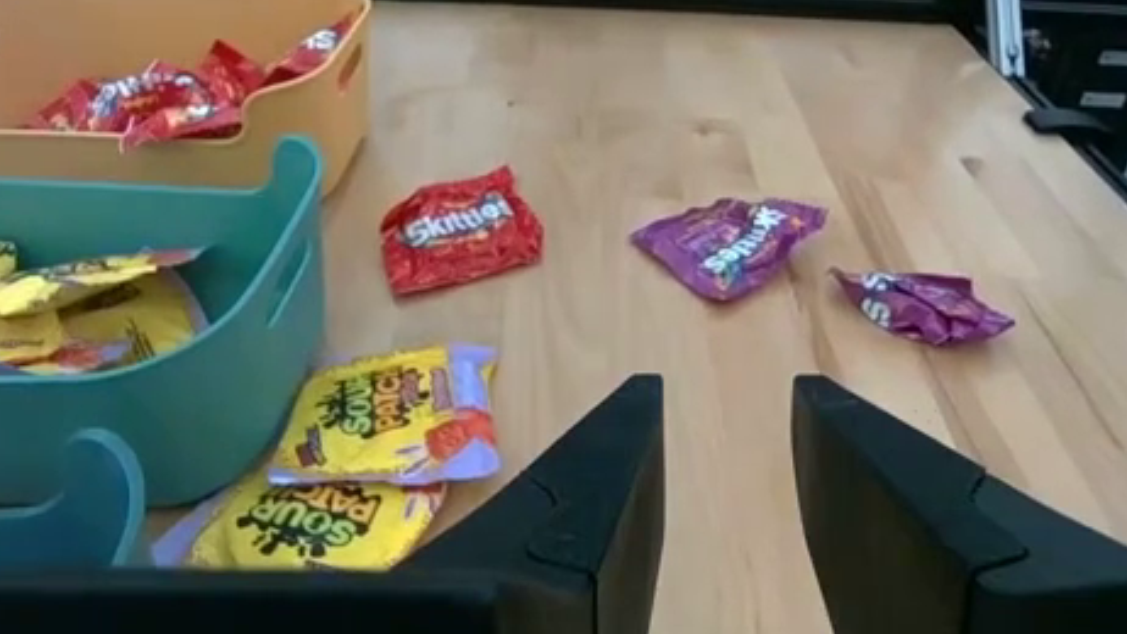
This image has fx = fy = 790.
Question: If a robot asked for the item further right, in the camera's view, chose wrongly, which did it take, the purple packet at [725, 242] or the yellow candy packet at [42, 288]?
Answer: the yellow candy packet

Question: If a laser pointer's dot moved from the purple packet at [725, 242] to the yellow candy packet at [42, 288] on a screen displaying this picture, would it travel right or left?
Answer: left

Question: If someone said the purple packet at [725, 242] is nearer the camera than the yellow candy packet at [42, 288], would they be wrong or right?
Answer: wrong

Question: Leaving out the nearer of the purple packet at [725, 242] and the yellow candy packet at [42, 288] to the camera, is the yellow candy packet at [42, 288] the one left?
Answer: no

